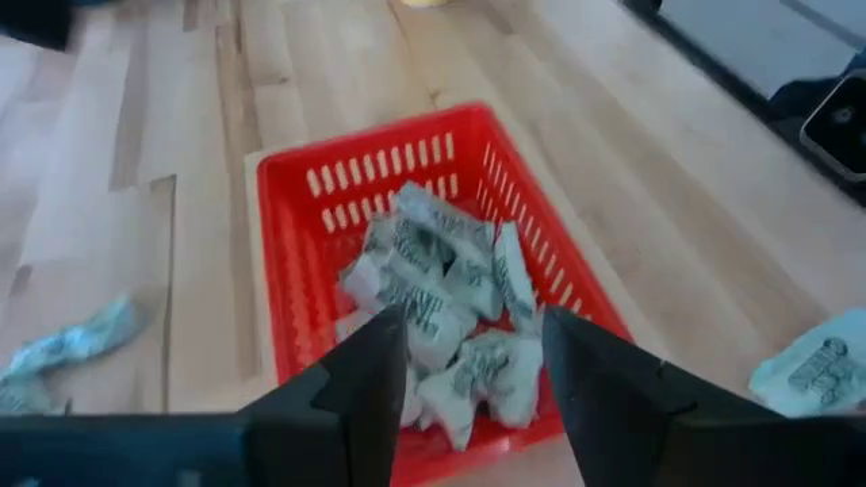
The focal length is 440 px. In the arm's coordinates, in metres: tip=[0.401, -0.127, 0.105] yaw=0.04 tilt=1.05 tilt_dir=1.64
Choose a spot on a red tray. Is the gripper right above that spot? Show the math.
Red tray: pixel (332, 181)
Going straight down, the gripper lands at: (474, 418)
Error right in the image ≈ -0.065 m
Error up in the image ≈ 0.111 m
Image right, in the arm's axes = (cos(yaw), sin(yaw)) = (cos(0.04), sin(0.04)) = (0.999, 0.040)
Image up, in the arm's axes = (-sin(yaw), cos(yaw)) = (-0.040, 0.999)
Move = error right × image right + error up × image up = -0.065 × (0.999, 0.040) + 0.111 × (-0.040, 0.999) = (-0.069, 0.108) m
Goal = tip + move = (0.401, -0.127) + (-0.069, 0.108) = (0.332, -0.019) m
Length of the move = √((-0.069)² + 0.108²) = 0.128 m
Lined up (within 0.02 m)? 0.128 ≥ 0.02, so no
